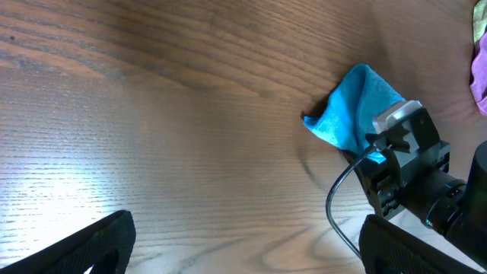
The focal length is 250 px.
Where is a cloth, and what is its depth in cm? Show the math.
Location: (364, 95)
Edge pixels: (327, 141), (385, 81)
Span in the image = √((385 - 327)² + (141 - 81)²) = 83 px
Actual span ≈ 11.7 cm
Distance from the camera = focal length × actual span / span in the image = 250 × 11.7 / 83 = 35.2 cm
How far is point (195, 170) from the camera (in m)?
0.275
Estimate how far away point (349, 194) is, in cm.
40.3
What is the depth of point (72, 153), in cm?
21.9
